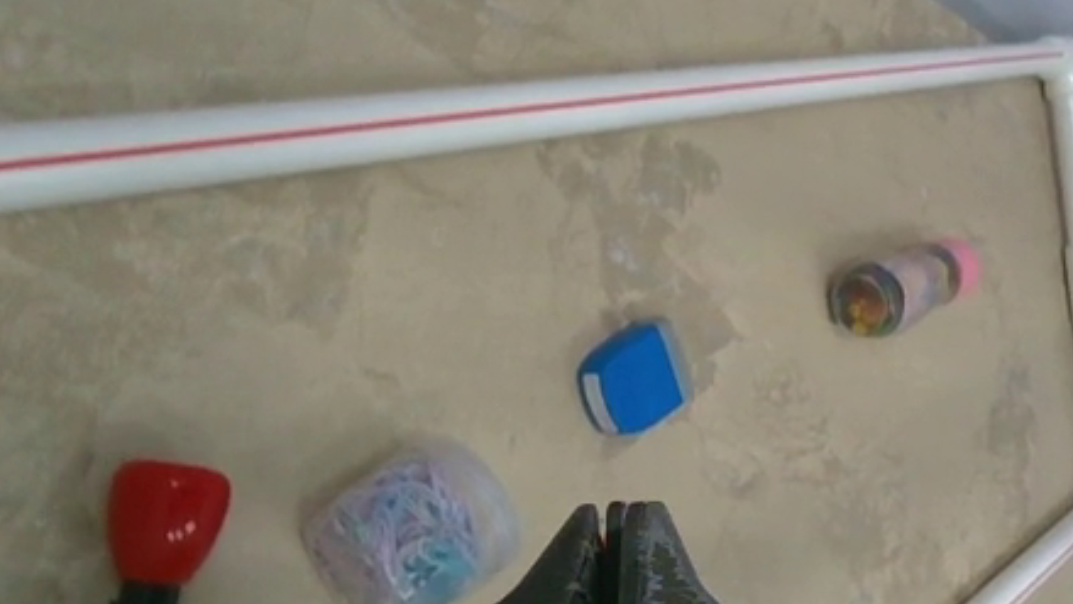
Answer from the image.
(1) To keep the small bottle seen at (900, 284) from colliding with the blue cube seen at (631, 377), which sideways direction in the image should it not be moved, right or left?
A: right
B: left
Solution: B
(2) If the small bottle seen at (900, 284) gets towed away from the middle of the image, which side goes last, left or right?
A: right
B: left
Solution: B
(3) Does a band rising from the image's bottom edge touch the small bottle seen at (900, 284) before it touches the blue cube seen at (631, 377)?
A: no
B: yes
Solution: A
